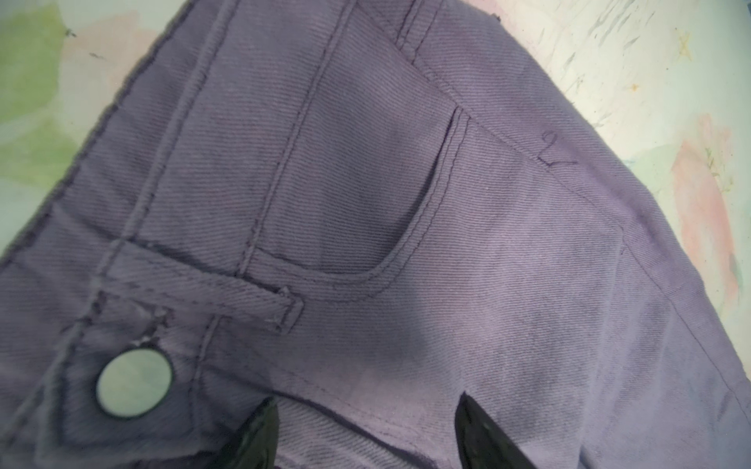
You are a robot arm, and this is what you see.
Operator: With the camera held level facing south, which way from centre lies the pale metal button at (147, 373), west or east?
Robot: East
Operator: From the camera's own point of view, is the pale metal button at (147, 373) toward its right or left?
Robot: Left
